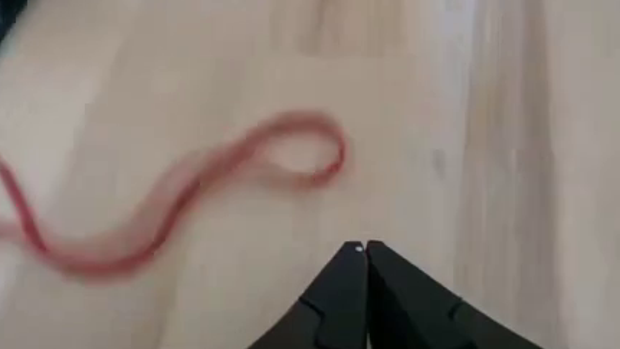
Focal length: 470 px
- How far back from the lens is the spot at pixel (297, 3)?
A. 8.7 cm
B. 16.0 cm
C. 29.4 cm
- B
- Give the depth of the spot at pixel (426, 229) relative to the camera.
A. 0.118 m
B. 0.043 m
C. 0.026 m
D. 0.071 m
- A
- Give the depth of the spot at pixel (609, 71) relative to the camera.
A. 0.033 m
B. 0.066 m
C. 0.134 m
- C
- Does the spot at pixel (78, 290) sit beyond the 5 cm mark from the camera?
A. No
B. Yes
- B
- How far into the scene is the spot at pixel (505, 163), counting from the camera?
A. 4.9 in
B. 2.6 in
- A
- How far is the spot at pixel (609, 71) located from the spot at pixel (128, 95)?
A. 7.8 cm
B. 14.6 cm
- B
